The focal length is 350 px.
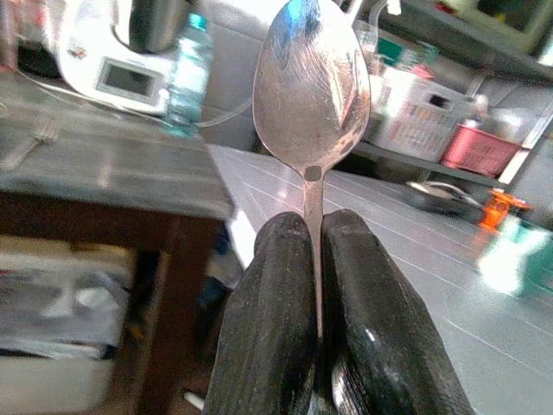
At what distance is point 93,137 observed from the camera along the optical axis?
1.776 ft

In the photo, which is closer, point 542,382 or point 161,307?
point 542,382

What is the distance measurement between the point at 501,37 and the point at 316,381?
116.5 cm

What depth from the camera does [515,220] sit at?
46.9 centimetres

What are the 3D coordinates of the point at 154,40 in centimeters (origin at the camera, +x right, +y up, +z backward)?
(-26.4, 35.4, -76.0)

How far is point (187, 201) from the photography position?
43.9 cm

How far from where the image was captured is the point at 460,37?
35.56 inches

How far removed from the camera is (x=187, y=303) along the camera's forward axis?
534 mm

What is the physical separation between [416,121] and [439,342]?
2.995 feet

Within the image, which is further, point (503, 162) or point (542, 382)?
point (503, 162)

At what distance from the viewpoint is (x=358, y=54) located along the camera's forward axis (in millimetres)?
116

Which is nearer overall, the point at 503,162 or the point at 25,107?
the point at 25,107

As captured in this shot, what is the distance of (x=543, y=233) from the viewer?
1.412 ft

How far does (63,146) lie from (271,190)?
301 millimetres

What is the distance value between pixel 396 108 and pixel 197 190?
0.591 m

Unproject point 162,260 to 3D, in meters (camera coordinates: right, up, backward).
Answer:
(-0.163, -0.085, -0.506)

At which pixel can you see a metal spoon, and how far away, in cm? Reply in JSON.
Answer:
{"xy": [312, 86], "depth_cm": 11.9}

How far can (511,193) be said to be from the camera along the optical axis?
1.103 m
